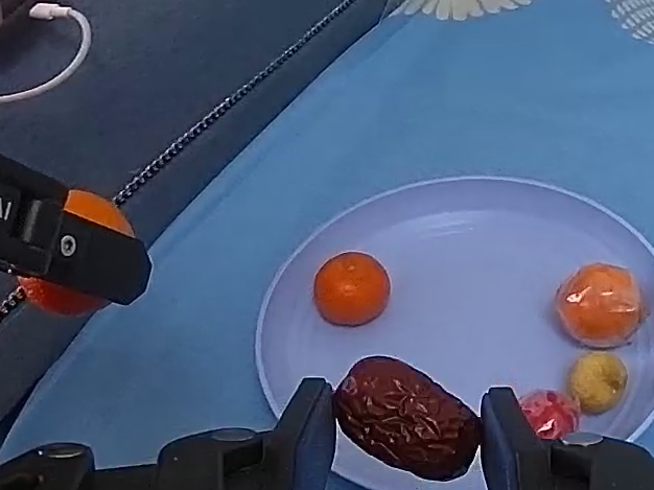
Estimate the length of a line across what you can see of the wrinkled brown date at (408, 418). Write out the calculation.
Real span ≈ 1.7 cm
Edge pixels: (381, 460), (433, 381)
Span in the image = sqrt((433 - 381)^2 + (460 - 381)^2) = 95 px
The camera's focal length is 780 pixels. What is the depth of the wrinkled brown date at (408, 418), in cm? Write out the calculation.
Distance = focal length * real span / span in the image = 780 * 1.7 / 95 = 14.0 cm
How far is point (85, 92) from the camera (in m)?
0.397
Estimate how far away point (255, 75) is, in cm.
52.4
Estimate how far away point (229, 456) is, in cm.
9.5
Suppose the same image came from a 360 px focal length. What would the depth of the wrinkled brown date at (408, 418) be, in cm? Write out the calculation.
Distance = focal length * real span / span in the image = 360 * 1.7 / 95 = 6.4 cm
